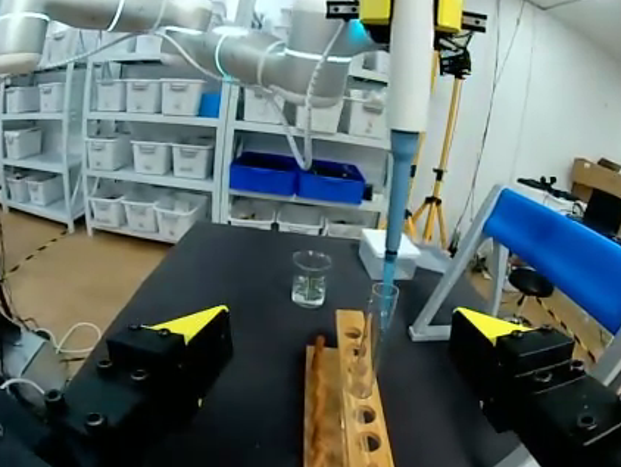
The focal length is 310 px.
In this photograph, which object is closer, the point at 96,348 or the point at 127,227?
the point at 96,348

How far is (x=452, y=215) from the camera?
2.553 m

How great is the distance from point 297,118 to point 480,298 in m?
1.517

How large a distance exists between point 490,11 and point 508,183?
164.2cm

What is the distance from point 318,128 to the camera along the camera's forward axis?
176.5cm

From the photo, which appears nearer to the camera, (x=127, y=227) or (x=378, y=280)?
(x=378, y=280)

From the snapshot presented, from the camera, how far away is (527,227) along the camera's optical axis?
0.304 metres

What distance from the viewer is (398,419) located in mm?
321

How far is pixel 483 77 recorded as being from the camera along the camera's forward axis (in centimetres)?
209.2

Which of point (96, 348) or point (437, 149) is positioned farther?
point (437, 149)

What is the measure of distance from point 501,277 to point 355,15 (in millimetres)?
433

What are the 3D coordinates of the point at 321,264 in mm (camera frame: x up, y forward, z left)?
(-53, 534, -19)

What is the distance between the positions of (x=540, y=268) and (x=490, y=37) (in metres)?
2.731

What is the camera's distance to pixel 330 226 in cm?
223.8

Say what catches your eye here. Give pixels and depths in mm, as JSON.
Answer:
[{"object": "pipette", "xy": [409, 52], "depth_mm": 136}]

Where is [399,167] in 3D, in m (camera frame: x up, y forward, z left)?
(0.038, 0.171, -0.051)

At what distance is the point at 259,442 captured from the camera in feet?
0.922

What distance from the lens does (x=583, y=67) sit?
1.960 m
